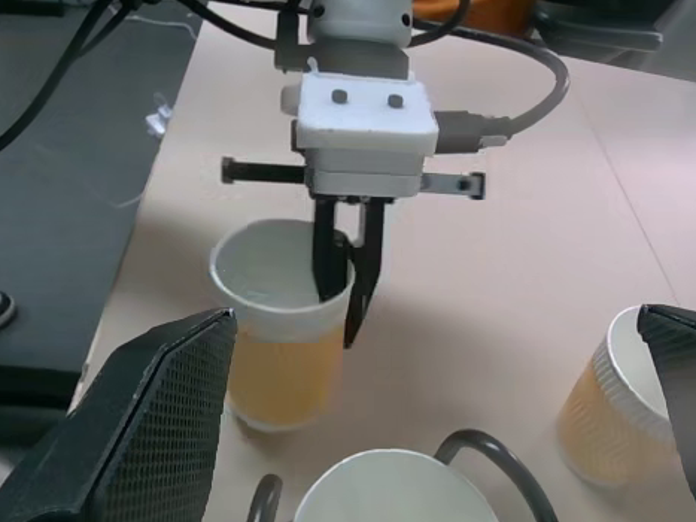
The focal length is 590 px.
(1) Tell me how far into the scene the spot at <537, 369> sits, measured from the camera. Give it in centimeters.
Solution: The spot at <537, 369> sits about 37.1 centimeters away.
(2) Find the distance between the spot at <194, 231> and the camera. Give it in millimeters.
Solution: It's roughly 401 millimeters from the lens.
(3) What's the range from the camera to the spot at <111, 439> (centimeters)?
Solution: About 6.3 centimeters from the camera.
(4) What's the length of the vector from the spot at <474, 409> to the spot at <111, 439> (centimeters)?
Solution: Straight line: 30.3 centimeters.
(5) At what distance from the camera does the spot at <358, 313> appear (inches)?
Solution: I'd say 11.5 inches.
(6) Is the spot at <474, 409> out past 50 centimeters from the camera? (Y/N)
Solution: N
